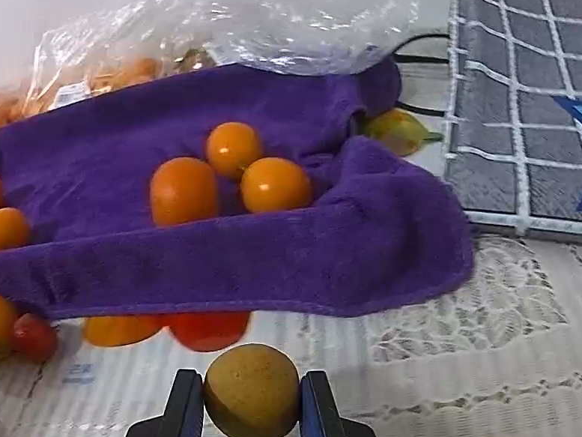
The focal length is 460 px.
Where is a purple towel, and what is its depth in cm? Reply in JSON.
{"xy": [381, 238], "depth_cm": 16.5}
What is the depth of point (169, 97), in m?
0.34
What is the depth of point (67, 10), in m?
0.42
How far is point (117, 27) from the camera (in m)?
0.42
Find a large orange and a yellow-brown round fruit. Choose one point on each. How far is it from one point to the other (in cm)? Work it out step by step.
Large orange: pixel (181, 184), depth ~ 20.7 cm
Yellow-brown round fruit: pixel (252, 384), depth ~ 11.0 cm
Gap across the image ~ 7.3 cm
Depth gap = 20.7 - 11.0 = 9.7 cm
Distance = sqrt(gap across the image**2 + depth gap**2) = sqrt(7.3**2 + 9.7**2) = 12.1 cm
